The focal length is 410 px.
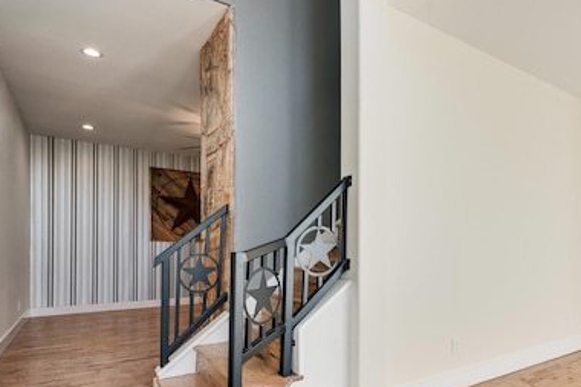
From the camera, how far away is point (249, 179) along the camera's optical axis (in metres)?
3.30

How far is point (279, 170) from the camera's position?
3.41 meters

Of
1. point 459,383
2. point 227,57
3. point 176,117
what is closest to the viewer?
point 459,383

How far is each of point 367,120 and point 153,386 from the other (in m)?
2.44

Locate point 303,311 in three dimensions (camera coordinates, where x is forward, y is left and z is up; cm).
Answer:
(233, -9, -69)

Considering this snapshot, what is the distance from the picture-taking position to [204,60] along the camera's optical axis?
401 centimetres

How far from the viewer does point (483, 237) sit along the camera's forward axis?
3094mm

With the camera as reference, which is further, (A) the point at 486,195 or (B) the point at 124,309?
(B) the point at 124,309

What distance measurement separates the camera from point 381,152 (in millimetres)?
2530

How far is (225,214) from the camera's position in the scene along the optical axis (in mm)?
3273

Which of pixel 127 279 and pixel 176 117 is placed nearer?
pixel 176 117

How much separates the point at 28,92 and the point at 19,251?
6.48 ft

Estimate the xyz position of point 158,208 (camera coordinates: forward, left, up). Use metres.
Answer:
(7.88, 2.25, -0.34)

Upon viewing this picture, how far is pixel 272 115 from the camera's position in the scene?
3.44 meters

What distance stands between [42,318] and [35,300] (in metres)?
0.39

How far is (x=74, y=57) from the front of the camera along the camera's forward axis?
4.35 metres

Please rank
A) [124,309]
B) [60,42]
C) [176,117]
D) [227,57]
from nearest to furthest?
[227,57]
[60,42]
[176,117]
[124,309]

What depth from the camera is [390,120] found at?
2.80 meters

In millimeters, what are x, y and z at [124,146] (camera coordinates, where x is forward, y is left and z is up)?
(7677, 2665, 718)

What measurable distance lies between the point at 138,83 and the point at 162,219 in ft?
11.5

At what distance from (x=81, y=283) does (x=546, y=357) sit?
269 inches

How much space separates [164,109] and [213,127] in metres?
2.17

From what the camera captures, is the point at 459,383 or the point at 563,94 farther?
the point at 563,94
